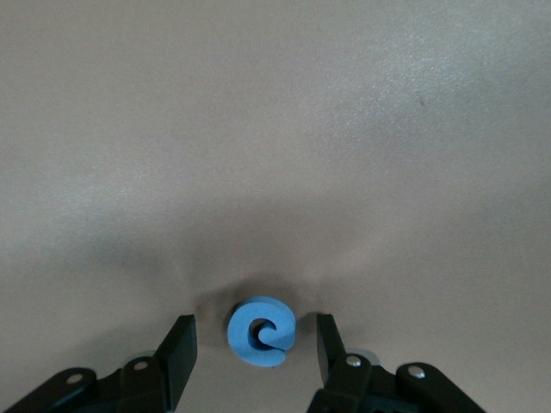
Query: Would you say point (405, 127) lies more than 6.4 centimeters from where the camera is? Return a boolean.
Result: true
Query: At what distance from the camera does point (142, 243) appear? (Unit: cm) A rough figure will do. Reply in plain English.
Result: From where the picture was taken, point (142, 243) is about 16 centimeters away.
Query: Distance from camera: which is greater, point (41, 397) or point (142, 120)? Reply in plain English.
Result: Of the pair point (41, 397) and point (142, 120), the one farther out is point (142, 120).
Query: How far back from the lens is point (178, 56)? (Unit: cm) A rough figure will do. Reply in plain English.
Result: The distance between the lens and point (178, 56) is 15 centimeters.
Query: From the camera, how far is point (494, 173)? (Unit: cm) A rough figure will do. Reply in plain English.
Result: The estimated depth of point (494, 173) from the camera is 15 centimeters.
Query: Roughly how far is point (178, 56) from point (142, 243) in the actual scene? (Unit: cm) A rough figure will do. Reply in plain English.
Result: Point (178, 56) and point (142, 243) are 9 centimeters apart.
